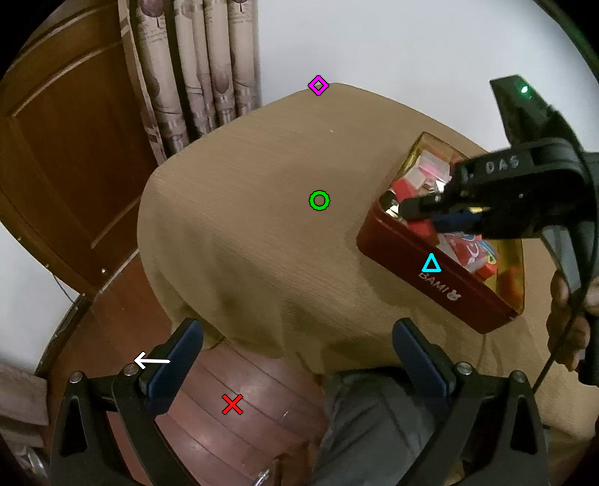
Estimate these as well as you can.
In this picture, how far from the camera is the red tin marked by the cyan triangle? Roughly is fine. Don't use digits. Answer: fifteen centimetres
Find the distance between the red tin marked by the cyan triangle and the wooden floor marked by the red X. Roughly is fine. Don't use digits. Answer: sixty-three centimetres
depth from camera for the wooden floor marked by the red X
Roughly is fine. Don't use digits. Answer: fifty-three centimetres
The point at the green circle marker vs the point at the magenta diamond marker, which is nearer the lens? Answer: the point at the green circle marker
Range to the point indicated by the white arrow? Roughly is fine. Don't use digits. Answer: fifty-six centimetres
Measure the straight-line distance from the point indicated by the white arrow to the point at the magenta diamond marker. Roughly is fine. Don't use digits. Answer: one hundred centimetres
